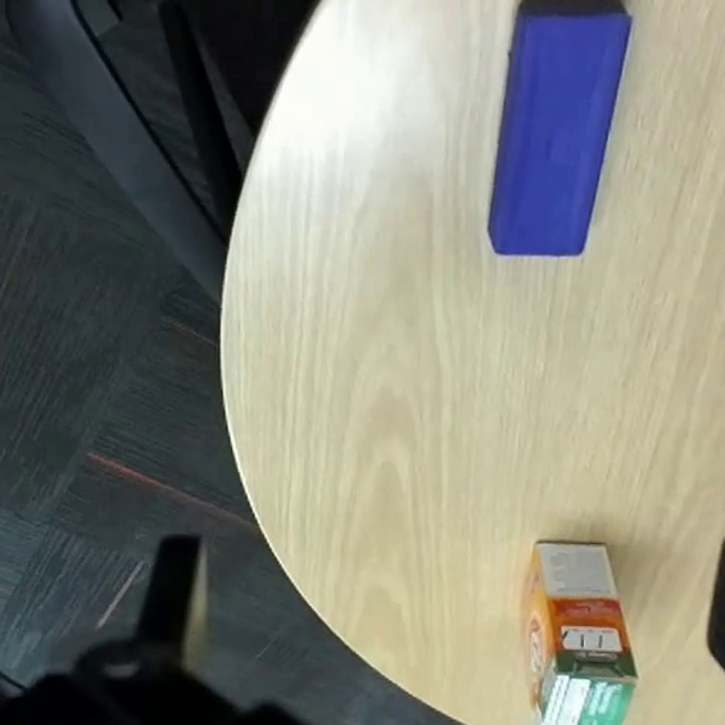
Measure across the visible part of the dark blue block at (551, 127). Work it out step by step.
Real size: about 5.4 cm
Opposite edges: (502, 120), (608, 135)
Size in the image = sqrt((608 - 502)^2 + (135 - 120)^2) = 107 px
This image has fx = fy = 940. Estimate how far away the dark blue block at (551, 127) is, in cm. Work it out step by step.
Depth = focal length * real size / size in the image = 940 * 5.4 / 107 = 47.4 cm
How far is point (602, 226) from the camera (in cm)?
53.1
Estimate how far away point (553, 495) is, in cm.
66.0
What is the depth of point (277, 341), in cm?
58.8
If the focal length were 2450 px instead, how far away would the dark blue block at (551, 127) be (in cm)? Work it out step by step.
Depth = focal length * real size / size in the image = 2450 * 5.4 / 107 = 123.6 cm
